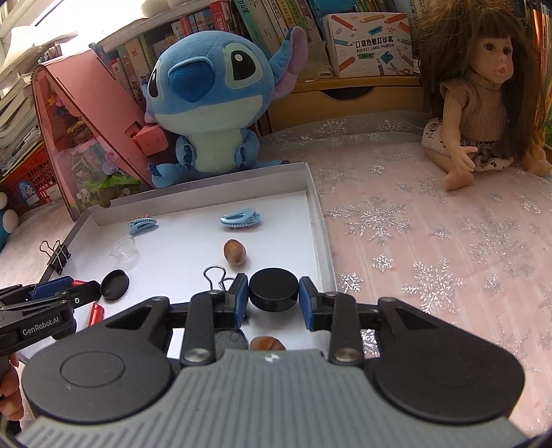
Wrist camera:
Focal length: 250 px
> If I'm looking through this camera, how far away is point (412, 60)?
27.6cm
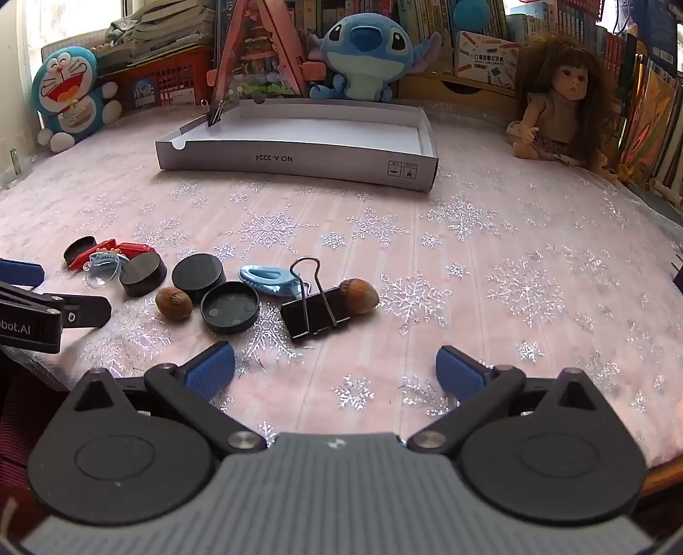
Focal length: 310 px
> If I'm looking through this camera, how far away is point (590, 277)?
20.2cm
